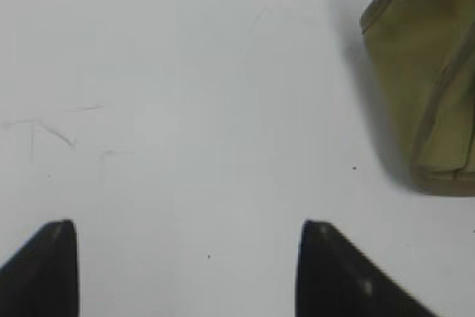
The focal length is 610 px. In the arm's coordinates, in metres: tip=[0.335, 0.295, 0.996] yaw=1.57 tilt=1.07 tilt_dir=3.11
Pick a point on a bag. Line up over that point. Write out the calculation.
Bag: at (471, 63)
Spot straight below the gripper: below the picture
Offset right in the picture ≈ 0.162 m
Offset up in the picture ≈ 0.182 m
Picture right, in the arm's axes = (cos(yaw), sin(yaw)) = (cos(1.57), sin(1.57)) = (0.001, 1.000)
Picture up, in the arm's axes = (-sin(yaw), cos(yaw)) = (-1.000, 0.001)
Move = offset right × picture right + offset up × picture up = 0.162 × (0.001, 1.000) + 0.182 × (-1.000, 0.001) = (-0.182, 0.162) m
Target = tip + move = (0.335, 0.295) + (-0.182, 0.162) = (0.153, 0.457) m
Length of the move = √((-0.182)² + 0.162²) = 0.244 m
Lined up before moving (within 0.02 m)? 0.244 ≥ 0.02, so no
